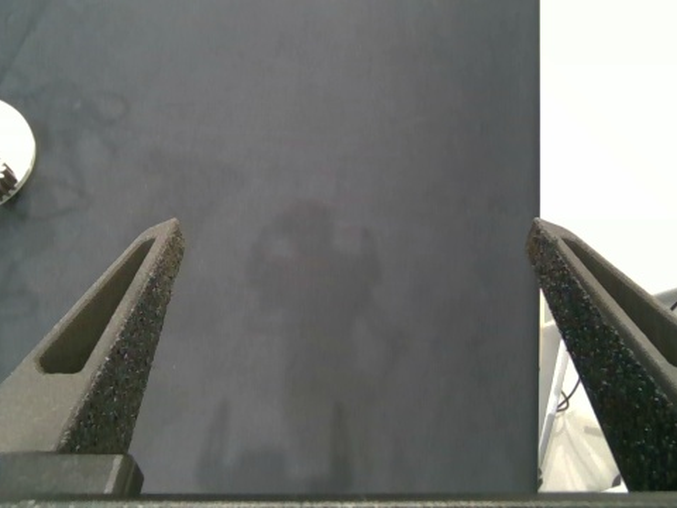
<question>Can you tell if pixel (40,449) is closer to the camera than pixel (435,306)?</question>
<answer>Yes</answer>
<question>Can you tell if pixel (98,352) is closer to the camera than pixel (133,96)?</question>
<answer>Yes</answer>
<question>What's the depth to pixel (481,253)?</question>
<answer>20.1 inches</answer>
